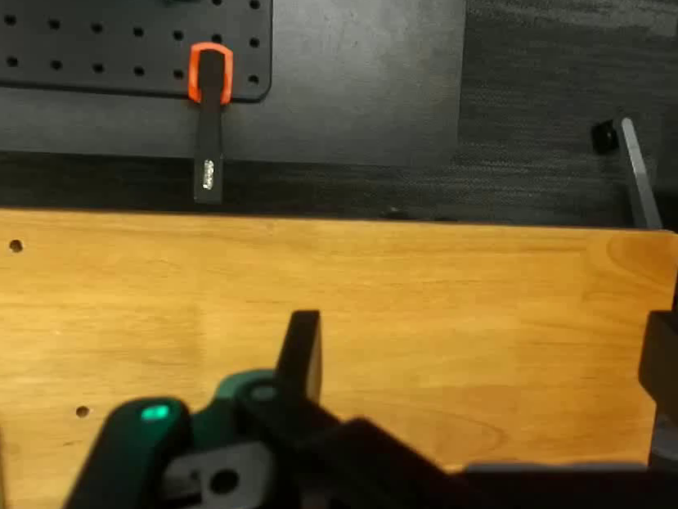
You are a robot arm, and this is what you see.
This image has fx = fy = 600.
At what distance from the camera does the point at (188,326) appear?
[A] 222 mm
[B] 466 mm
=> [B]
What is the true 3D distance from the point at (188,326) to the point at (358,192)?
[A] 1152 mm
[B] 815 mm
=> [B]
Quick one: depth of the point at (358,192)?
[A] 2898 mm
[B] 1899 mm
[C] 1245 mm
[D] 816 mm
=> [C]
How far from the camera would you say the point at (84,397) is?
[A] 318 mm
[B] 462 mm
=> [B]
I want to know how far the point at (551,35) is from the camera.
[A] 750 mm
[B] 1276 mm
[C] 441 mm
=> [B]
At what distance from the camera does the point at (105,5) appear?
[A] 433 mm
[B] 636 mm
=> [A]
